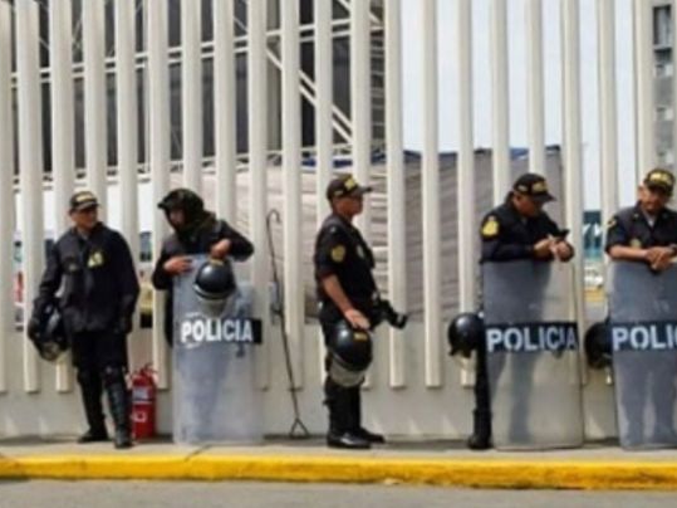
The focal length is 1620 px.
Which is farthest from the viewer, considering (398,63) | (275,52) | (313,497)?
(275,52)

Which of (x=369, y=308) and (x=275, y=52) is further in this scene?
(x=275, y=52)

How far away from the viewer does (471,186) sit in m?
11.0

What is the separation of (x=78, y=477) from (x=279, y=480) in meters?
1.32

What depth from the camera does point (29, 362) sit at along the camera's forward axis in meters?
11.8

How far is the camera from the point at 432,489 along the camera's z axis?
9642 millimetres

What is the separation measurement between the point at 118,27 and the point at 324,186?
1.90 meters

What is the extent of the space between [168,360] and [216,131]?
65.1 inches

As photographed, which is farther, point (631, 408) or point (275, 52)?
point (275, 52)

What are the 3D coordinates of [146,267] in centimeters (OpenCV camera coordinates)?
(-142, 10, 1199)

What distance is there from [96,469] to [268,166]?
9.24 ft

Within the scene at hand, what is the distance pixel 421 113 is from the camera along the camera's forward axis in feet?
36.3

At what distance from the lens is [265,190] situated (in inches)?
449

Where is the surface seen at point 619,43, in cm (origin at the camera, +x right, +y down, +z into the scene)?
(189, -141, 1091)

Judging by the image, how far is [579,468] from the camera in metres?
9.63

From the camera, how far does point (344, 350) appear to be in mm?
10305

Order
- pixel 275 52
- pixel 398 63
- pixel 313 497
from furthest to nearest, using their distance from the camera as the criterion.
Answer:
pixel 275 52 > pixel 398 63 > pixel 313 497

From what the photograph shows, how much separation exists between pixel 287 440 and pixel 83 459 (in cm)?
155

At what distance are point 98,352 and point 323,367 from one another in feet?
5.10

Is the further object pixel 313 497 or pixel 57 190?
pixel 57 190

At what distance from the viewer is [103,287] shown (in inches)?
434

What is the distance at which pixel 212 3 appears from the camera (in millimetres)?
11755

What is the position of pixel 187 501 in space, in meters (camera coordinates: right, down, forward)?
(-0.86, 1.41, 9.26)
